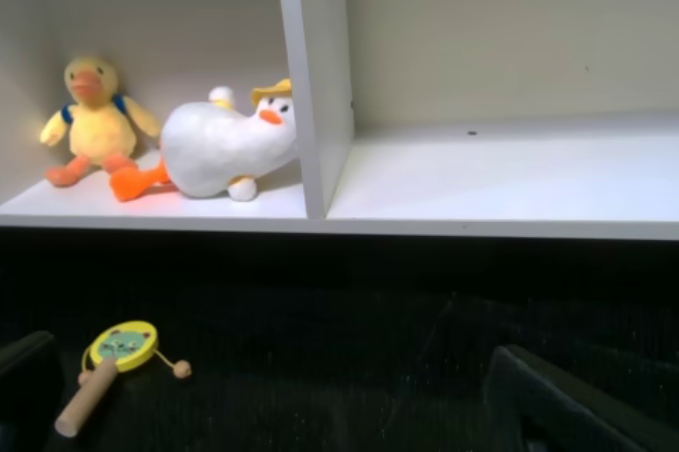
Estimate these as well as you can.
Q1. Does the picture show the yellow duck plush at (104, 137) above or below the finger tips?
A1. above

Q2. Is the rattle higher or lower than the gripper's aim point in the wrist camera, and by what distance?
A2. 7.3 in down

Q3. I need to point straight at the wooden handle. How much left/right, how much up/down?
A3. 5.2 in left, 7.1 in down

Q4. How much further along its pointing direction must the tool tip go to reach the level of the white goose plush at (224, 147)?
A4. 9.9 in

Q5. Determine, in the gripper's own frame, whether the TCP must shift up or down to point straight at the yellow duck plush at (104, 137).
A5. down

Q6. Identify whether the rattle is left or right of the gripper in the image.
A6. left

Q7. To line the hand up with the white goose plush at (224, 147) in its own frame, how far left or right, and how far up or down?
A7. 1.9 in left, 2.0 in down

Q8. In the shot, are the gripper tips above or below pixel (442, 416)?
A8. above

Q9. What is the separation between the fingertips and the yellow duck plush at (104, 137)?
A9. 16.2 in

